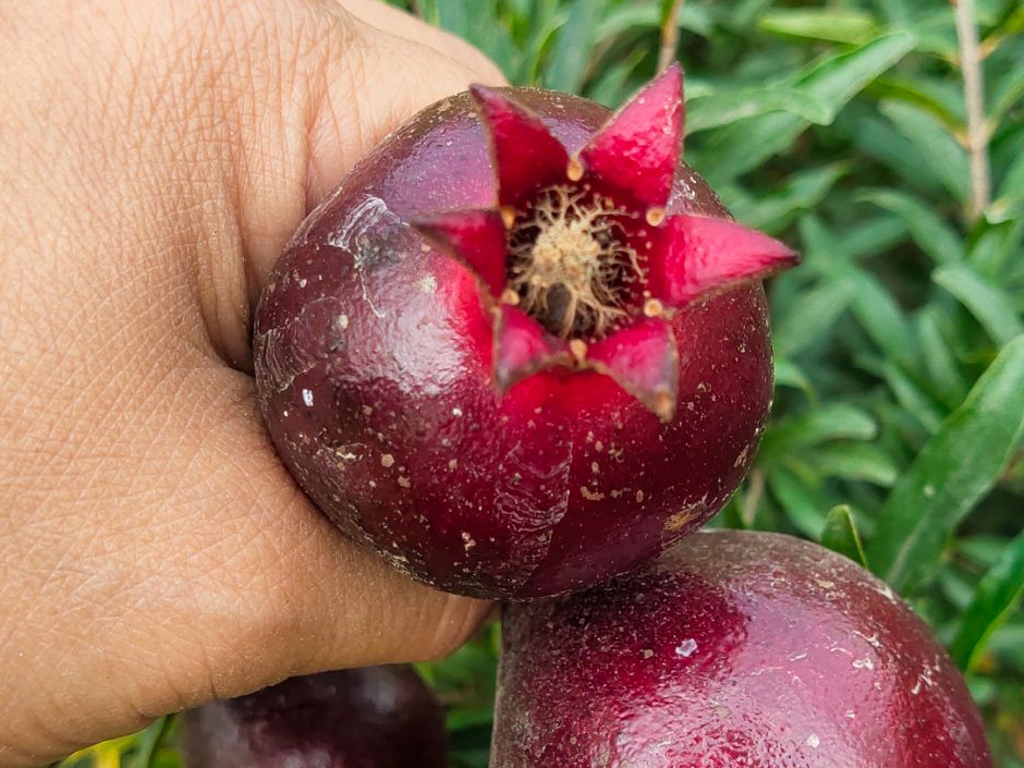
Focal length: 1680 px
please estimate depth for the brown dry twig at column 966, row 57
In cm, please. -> 28.9 cm
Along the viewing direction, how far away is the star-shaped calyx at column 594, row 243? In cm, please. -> 17.9 cm
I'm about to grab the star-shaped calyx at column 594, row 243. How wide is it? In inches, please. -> 1.6 in
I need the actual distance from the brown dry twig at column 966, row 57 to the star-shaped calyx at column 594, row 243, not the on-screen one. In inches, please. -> 5.4 in
